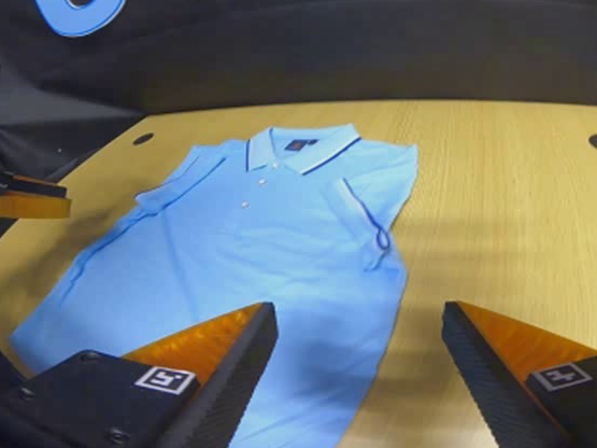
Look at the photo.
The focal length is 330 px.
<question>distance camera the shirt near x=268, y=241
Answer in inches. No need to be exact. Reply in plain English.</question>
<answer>Depth: 14 inches.</answer>
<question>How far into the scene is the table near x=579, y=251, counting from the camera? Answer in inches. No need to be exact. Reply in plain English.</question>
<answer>9 inches.</answer>
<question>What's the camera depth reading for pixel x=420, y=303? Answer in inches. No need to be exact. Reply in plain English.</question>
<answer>10 inches, roughly.</answer>
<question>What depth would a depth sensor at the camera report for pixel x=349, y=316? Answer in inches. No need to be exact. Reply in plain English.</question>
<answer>Depth: 11 inches.</answer>
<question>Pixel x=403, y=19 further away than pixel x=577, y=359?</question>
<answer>yes</answer>
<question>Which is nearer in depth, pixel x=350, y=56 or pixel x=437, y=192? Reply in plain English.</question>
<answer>Pixel x=437, y=192.</answer>
